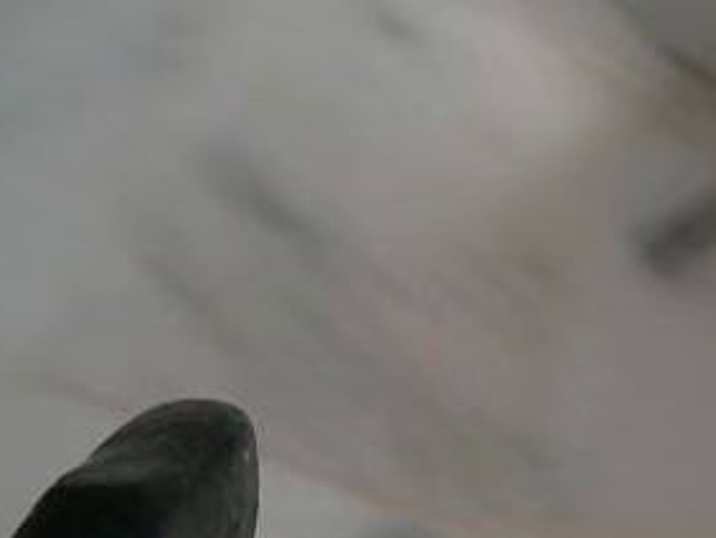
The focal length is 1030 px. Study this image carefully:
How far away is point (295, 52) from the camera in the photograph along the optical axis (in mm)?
811

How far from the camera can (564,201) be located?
815mm

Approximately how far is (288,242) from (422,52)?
187mm

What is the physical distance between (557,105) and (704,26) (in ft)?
0.46

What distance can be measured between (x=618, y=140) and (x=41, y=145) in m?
0.45

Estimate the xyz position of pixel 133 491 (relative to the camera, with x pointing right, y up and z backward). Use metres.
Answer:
(-0.016, -0.016, -0.073)

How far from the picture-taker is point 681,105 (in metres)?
0.83

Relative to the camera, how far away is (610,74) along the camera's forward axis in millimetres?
830

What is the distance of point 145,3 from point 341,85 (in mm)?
161

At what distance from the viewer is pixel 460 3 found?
82.9 cm

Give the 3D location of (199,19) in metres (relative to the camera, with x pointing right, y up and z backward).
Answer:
(-0.122, 0.190, -0.814)

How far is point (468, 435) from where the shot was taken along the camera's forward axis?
0.72m

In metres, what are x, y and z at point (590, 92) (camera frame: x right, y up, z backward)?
(0.184, 0.140, -0.829)

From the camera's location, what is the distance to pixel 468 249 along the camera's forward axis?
0.79 metres

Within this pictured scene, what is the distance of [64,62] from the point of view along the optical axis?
809 millimetres

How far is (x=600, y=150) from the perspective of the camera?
82.4cm
